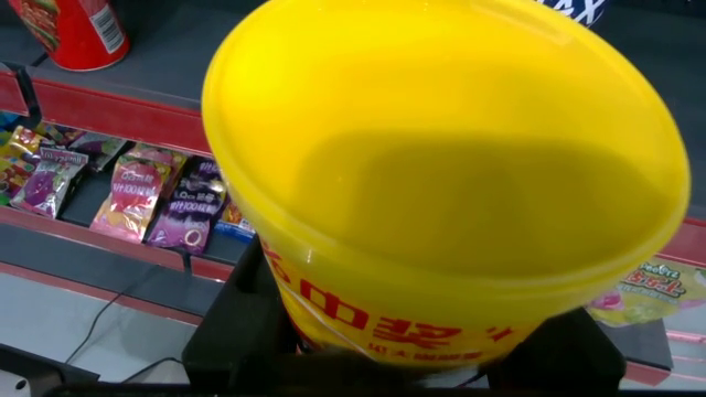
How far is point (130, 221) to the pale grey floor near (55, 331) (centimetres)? About 67.6 centimetres.
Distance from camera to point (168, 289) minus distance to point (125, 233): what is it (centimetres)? About 33.4 centimetres.
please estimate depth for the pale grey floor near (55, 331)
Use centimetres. About 107.9 centimetres.
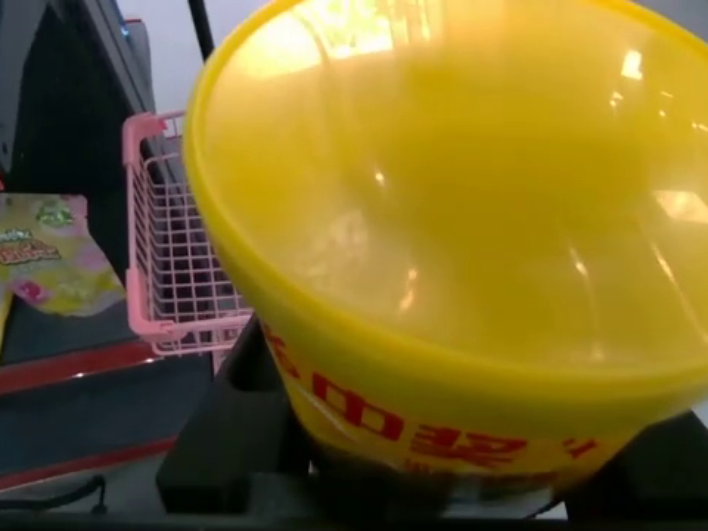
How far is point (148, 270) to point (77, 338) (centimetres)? About 24.6 centimetres.
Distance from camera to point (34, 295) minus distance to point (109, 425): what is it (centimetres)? About -35.3 centimetres.
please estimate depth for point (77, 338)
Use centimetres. About 71.4 centimetres.
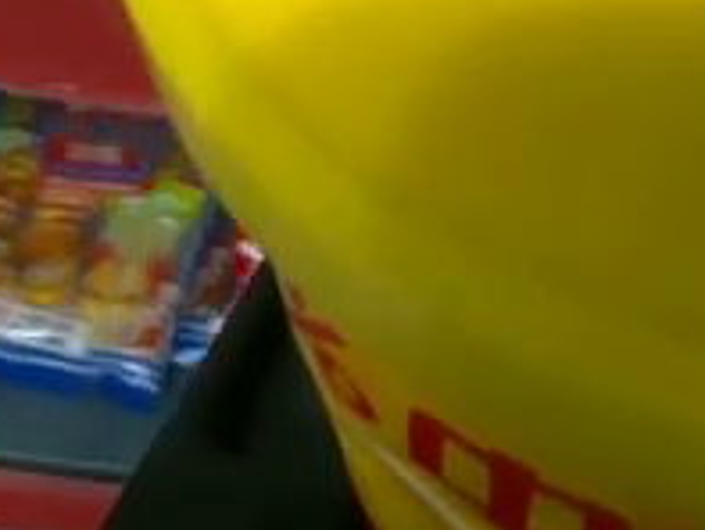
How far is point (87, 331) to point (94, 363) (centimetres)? About 1.9 centimetres.
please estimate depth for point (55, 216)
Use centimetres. About 71.9 centimetres.
